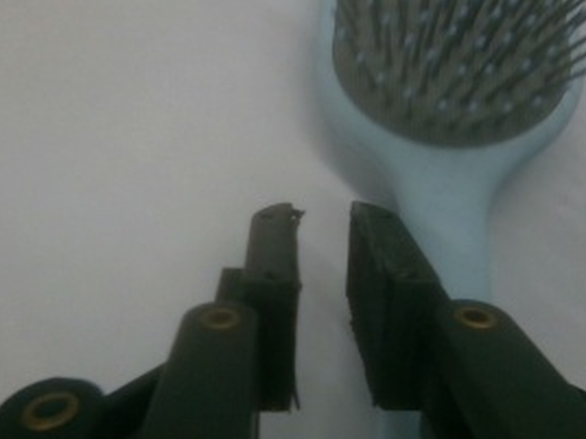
Depth estimate for point (51, 258), please.
=> 14.0 centimetres.
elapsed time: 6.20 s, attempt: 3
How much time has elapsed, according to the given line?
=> The elapsed time is 6.20 s.
Now determine: the hairbrush located at (460, 68) or point (92, 108), which is farther from the camera?
=> Point (92, 108).
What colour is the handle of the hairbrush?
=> Light blue
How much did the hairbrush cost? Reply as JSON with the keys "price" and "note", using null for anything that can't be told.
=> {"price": null, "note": "The photo can't show what the hairbrush cost."}
what is distance between the hairbrush located at (460, 68) and point (508, 265)
=> 6.0 centimetres.
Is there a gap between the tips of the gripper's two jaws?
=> Yes, there is
